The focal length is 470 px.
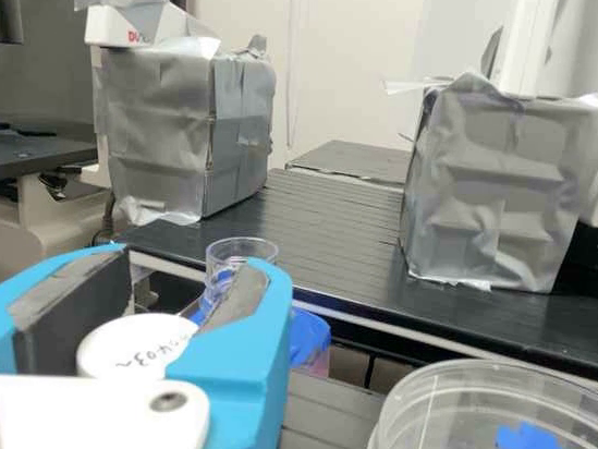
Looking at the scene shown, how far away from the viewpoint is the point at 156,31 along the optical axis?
35.5cm

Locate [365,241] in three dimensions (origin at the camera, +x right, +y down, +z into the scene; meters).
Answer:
(0.048, 0.012, 0.343)

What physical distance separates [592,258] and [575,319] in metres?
0.068

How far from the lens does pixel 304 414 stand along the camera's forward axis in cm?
16.6

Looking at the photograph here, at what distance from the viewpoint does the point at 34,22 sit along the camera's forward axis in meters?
0.983

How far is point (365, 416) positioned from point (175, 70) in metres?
0.255

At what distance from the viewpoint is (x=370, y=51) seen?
1.064m

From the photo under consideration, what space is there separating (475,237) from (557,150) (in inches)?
2.54

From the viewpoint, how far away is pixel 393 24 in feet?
3.379

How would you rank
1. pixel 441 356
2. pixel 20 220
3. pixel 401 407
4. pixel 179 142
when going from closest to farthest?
pixel 401 407, pixel 441 356, pixel 179 142, pixel 20 220

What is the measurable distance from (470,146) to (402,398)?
0.165 meters

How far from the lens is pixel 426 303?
10.19 inches

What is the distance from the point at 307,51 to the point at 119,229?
81.3cm

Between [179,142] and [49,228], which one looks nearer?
[179,142]

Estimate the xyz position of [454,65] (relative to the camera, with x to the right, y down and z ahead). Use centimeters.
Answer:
(15.3, -15.6, 46.3)

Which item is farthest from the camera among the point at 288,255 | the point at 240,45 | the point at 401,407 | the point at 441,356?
the point at 240,45

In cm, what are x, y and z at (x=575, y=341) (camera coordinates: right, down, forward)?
(13.8, 5.8, 23.2)

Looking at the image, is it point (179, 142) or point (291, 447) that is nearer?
point (291, 447)

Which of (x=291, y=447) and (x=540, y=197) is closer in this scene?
(x=291, y=447)

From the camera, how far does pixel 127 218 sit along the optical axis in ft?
1.227

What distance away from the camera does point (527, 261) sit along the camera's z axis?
0.279 metres

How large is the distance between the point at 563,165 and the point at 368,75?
87.5 cm

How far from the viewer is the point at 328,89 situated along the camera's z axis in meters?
1.125
